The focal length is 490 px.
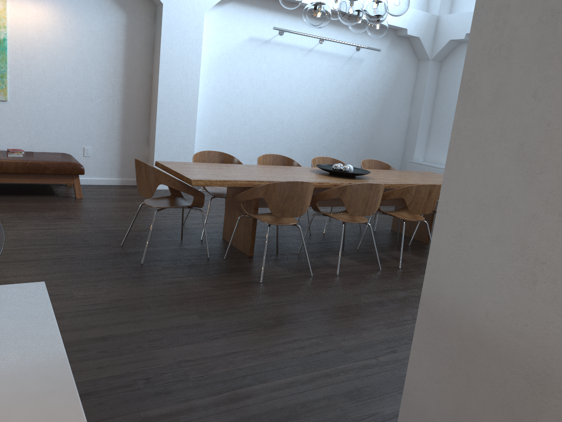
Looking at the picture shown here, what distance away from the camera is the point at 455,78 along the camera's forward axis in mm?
9140

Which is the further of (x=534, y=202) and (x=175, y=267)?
(x=175, y=267)

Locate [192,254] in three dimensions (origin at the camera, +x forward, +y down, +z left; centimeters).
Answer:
(441, 40, 80)

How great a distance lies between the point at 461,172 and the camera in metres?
1.69

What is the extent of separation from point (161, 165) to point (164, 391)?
2.59 meters

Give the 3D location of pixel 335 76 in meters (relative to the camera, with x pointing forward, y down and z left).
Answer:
(8.61, -2.38, -0.97)

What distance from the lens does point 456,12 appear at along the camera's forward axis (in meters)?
9.10

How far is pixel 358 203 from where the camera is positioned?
4300 millimetres

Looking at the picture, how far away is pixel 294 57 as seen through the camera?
810 cm

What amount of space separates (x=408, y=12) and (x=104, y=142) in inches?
226

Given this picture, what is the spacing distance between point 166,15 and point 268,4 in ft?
5.92

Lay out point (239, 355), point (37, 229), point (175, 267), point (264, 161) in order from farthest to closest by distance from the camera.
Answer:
point (264, 161)
point (37, 229)
point (175, 267)
point (239, 355)

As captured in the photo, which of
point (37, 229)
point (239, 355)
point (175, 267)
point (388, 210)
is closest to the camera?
point (239, 355)

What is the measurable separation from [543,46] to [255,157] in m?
6.85

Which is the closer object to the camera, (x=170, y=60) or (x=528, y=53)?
(x=528, y=53)

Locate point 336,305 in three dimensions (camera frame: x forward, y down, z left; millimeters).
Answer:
(3636, 707, -416)

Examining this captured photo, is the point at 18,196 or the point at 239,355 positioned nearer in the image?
the point at 239,355

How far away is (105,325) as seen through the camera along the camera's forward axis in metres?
2.93

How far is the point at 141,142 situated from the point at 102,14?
5.79ft

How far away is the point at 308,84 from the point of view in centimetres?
836

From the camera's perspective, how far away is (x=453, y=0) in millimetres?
9167

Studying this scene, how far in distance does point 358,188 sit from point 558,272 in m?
2.86

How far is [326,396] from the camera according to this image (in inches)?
97.3
